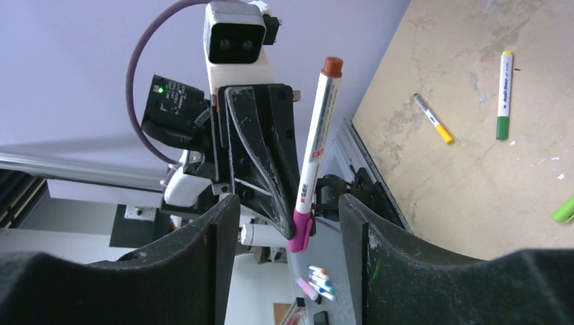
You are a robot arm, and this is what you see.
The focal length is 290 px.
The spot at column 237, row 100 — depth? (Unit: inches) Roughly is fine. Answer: approx. 9 in
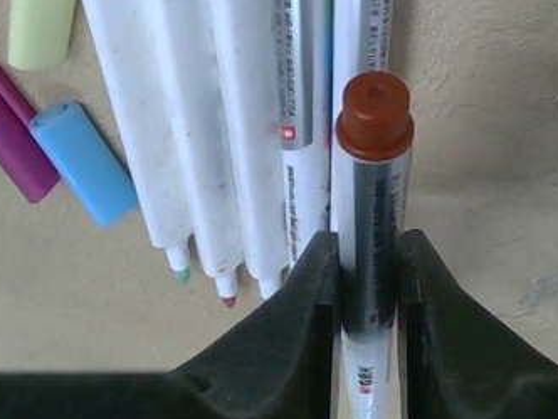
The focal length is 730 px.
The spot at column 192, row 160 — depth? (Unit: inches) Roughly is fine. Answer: approx. 6 in
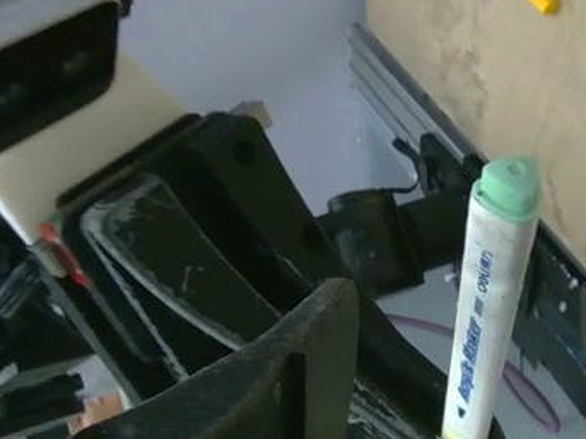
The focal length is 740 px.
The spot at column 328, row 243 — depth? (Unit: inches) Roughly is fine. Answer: approx. 9 in
